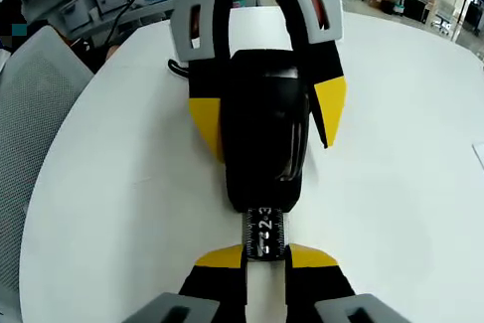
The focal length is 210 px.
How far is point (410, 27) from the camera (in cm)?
45.1
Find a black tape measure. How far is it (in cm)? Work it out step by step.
Pixel: (265, 222)
Edges: (245, 234), (283, 234)
Apparent span = 283 - 245 = 38 px
Real span ≈ 2.2 cm
Distance from the camera = focal length * real span / apparent span = 210 * 2.2 / 38 = 12.2 cm
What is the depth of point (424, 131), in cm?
18.8
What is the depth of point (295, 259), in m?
0.09
